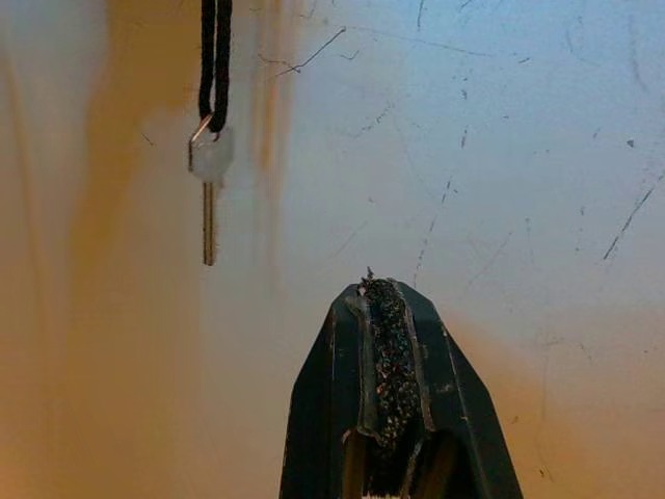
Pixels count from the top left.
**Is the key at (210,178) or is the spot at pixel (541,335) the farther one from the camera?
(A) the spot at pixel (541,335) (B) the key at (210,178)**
(B)

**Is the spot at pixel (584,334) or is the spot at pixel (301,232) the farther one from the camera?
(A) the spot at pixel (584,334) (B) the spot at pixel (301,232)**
(B)

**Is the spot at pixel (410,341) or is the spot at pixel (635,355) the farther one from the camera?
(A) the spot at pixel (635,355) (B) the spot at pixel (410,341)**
(A)

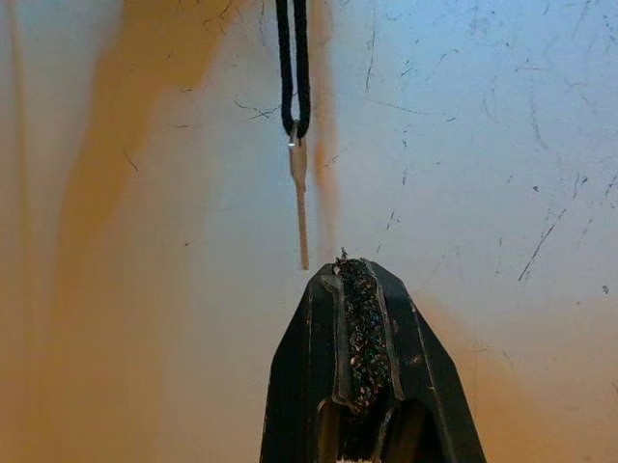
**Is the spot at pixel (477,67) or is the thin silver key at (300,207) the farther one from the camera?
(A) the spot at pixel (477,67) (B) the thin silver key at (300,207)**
(B)

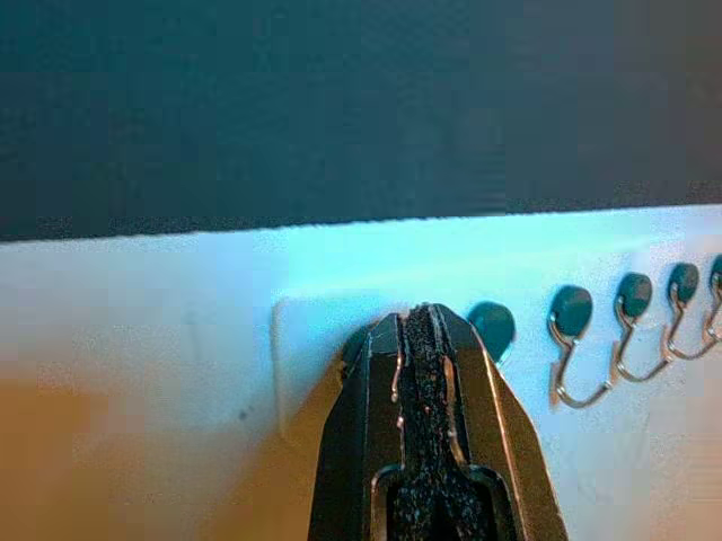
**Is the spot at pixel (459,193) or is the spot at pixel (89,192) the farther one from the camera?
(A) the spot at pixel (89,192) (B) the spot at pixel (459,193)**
(B)

